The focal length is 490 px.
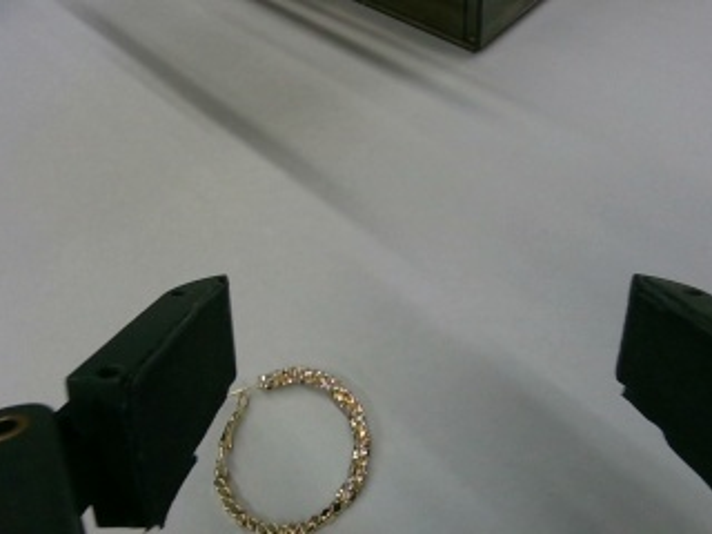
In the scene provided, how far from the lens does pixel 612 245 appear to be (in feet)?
0.495

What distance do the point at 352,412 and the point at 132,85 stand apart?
0.660ft

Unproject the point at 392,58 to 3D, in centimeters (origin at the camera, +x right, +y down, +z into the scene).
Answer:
(1.7, -9.5, 22.0)

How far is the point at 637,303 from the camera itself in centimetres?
8.8

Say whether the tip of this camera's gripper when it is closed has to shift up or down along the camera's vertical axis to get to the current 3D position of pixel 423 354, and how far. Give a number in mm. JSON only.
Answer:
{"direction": "down", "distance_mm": 20}

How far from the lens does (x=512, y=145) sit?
180 mm

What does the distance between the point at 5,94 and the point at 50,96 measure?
2.8 centimetres

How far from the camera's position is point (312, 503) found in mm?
127

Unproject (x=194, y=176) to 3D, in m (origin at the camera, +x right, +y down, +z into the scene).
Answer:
(-0.065, -0.037, 0.201)

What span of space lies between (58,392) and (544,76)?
214mm

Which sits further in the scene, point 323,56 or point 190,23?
point 190,23

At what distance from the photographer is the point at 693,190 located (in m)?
0.156

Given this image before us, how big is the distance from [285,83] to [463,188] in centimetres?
10.4

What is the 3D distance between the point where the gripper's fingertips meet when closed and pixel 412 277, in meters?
0.046

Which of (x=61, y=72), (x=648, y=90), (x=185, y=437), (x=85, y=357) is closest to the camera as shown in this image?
(x=185, y=437)

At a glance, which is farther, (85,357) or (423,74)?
(423,74)

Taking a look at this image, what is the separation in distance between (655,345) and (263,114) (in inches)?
7.09

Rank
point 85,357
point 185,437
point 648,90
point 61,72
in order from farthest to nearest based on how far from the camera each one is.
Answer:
point 61,72
point 648,90
point 85,357
point 185,437

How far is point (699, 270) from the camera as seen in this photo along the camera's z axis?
0.141 metres

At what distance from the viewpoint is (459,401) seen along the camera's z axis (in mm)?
134

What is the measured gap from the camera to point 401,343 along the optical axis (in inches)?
5.76

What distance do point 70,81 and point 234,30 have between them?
8.8 centimetres

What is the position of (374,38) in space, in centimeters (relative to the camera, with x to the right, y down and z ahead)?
(0.9, -10.9, 23.1)

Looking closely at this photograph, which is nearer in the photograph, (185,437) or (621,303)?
(185,437)

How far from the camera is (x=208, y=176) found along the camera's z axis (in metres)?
0.200

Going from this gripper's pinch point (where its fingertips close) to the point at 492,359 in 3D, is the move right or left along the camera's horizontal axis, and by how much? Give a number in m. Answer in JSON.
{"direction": "right", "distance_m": 0.025}

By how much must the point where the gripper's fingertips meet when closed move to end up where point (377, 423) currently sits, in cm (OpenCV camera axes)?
(-0.9, 3.7, 2.3)
